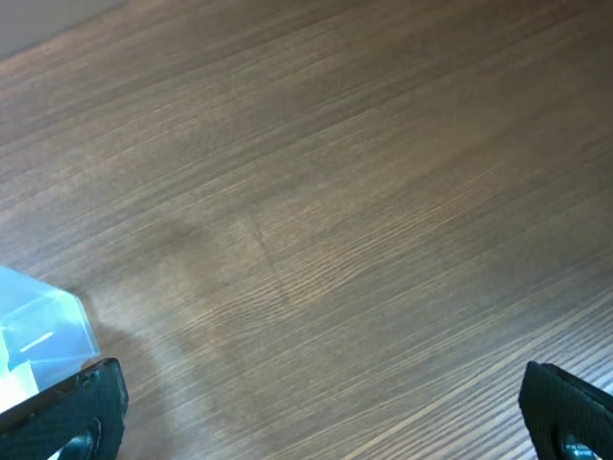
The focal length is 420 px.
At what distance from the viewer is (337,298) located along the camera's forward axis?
1.179 feet

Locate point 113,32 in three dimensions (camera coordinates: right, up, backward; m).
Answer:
(-0.212, 0.218, -0.467)

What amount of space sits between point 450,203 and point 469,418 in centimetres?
18.2

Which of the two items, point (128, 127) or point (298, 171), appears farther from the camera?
point (128, 127)

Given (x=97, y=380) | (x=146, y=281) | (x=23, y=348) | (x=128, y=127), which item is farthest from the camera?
(x=128, y=127)

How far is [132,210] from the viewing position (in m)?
0.404

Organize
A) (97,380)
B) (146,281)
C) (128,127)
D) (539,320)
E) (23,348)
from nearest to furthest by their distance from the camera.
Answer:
(97,380) → (23,348) → (539,320) → (146,281) → (128,127)

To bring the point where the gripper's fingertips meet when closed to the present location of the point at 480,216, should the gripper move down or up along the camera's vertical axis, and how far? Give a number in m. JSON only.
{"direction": "up", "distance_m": 0.047}

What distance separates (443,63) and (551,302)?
10.02 inches

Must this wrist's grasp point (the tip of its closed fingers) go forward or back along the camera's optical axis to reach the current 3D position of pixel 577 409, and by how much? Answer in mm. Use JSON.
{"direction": "back", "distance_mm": 22}

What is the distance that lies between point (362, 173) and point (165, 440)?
0.284m

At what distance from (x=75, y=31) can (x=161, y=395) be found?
40.1 centimetres

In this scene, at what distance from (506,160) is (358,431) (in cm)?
27.5

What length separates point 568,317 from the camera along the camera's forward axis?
33.4cm

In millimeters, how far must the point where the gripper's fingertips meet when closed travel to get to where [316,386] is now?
264

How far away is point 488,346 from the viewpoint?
334mm

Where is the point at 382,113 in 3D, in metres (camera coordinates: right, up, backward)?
(0.076, 0.116, -0.406)

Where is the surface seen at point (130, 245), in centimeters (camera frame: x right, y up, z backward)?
(-16.1, -1.5, -39.3)

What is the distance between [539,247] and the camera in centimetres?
35.3

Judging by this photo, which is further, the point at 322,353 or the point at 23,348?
the point at 322,353

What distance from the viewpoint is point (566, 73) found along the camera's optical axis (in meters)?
0.398

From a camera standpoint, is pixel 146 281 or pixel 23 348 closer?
pixel 23 348

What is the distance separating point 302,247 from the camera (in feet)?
1.233

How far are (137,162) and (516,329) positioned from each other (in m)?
0.382

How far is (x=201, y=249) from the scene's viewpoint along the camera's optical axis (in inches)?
15.16

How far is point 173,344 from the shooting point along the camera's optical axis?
364mm

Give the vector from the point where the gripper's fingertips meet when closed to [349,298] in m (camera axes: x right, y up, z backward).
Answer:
(0.032, -0.025, -0.263)
